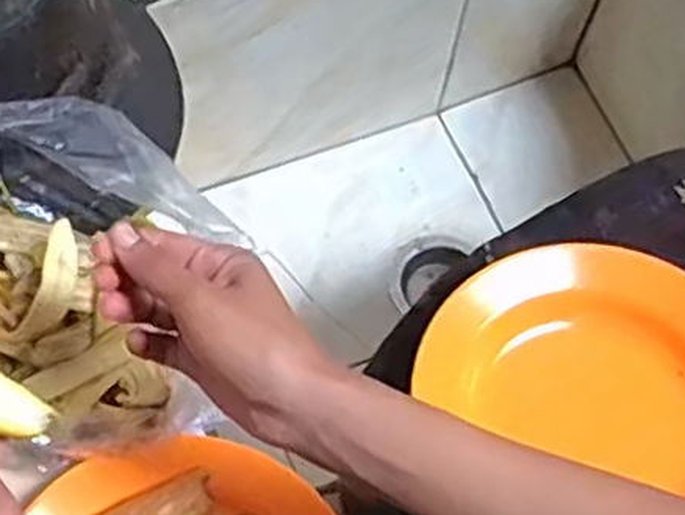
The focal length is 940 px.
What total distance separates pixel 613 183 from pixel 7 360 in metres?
0.412

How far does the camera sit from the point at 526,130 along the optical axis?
3.390ft

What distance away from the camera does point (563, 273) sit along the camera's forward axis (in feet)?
1.913

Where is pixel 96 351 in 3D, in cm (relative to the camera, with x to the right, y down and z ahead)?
(-14.8, 5.7, 55.6)

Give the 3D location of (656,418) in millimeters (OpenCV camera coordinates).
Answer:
(188, 98, 571)

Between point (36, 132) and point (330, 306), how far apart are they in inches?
17.93

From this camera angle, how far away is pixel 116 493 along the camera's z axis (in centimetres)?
53.2

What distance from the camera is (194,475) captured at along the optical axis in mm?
538

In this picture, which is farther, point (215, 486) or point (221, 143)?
point (221, 143)

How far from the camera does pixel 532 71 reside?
1.055 m

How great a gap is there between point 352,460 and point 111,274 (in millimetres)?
134

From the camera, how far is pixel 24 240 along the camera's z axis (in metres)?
0.589

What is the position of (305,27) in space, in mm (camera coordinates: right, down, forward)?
(-34, -198, 858)

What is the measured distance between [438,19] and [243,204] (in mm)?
262

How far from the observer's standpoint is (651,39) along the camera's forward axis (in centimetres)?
93.3

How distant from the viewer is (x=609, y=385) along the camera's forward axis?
57.2cm

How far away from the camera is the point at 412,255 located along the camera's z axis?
97.2 centimetres

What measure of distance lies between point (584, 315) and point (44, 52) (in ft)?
1.170

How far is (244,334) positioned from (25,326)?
8.29 inches
